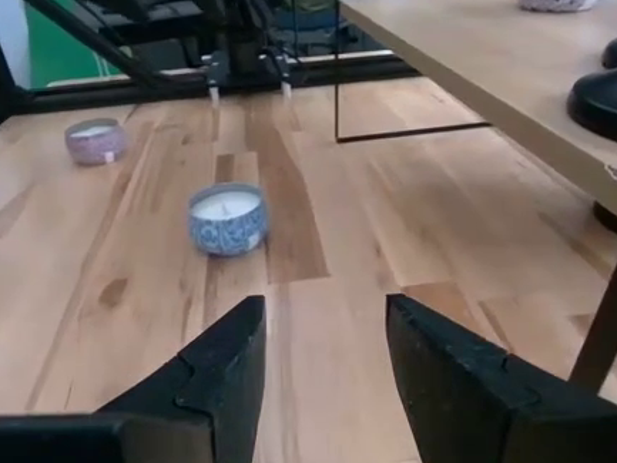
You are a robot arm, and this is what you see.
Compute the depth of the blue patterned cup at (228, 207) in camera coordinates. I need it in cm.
Roughly 35.9 centimetres
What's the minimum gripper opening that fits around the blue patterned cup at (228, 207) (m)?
Roughly 0.059 metres
